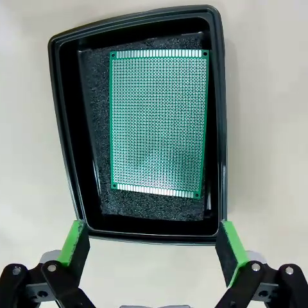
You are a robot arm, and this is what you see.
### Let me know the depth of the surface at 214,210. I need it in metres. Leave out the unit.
0.188

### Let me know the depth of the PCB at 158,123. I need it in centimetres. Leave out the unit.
18.7

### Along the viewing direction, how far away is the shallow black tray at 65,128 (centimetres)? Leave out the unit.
18.6

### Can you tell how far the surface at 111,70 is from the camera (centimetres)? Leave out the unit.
18.3

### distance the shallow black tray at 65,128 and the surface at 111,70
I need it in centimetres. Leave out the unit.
6.3

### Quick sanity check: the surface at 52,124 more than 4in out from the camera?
yes

